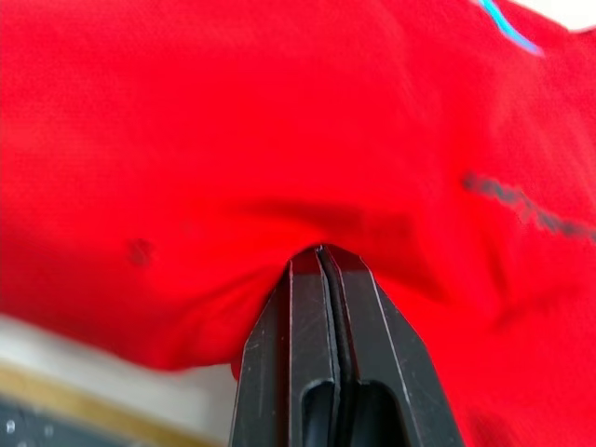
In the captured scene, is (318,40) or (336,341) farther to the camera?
(318,40)

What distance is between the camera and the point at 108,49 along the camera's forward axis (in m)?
0.083

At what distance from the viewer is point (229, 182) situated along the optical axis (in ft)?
0.282

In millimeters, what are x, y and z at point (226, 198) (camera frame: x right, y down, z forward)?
(-17, -5, 85)

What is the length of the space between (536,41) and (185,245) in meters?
0.153

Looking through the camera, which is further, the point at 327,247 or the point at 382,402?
the point at 327,247

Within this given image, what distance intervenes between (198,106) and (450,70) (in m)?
0.080

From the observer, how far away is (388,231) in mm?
95

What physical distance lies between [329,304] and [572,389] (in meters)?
0.080

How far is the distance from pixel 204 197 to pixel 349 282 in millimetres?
38

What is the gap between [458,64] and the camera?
0.117m

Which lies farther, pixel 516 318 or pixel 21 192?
pixel 516 318

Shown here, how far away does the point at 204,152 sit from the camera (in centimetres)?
8.5

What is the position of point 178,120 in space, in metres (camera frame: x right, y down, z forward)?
(-0.028, -0.023, 0.085)

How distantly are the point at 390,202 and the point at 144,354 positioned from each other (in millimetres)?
69

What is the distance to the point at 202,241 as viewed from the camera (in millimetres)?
83

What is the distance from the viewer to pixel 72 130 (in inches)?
3.05

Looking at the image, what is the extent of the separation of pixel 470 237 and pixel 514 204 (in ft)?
0.059

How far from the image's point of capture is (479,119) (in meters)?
0.111

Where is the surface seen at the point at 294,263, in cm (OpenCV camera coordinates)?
(-0.1, 0.9, 8.0)

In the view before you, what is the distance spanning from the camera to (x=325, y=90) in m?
0.097
